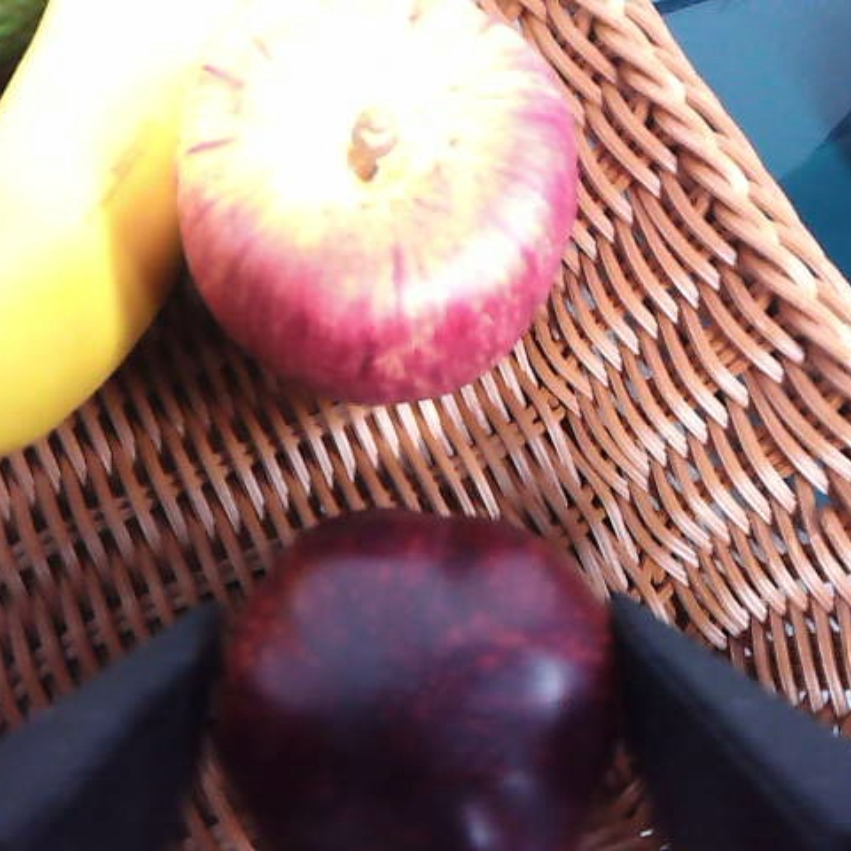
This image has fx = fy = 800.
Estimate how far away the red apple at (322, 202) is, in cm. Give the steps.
Actual size ≈ 6.2 cm
Edges: (179, 202), (577, 202)
Size in pixels = 577 - 179 = 398 px
Distance from the camera = focal length × actual size / size in pixels = 800 × 6.2 / 398 = 12.5 cm
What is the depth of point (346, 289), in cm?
11.9
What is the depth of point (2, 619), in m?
0.16
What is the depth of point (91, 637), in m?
0.16
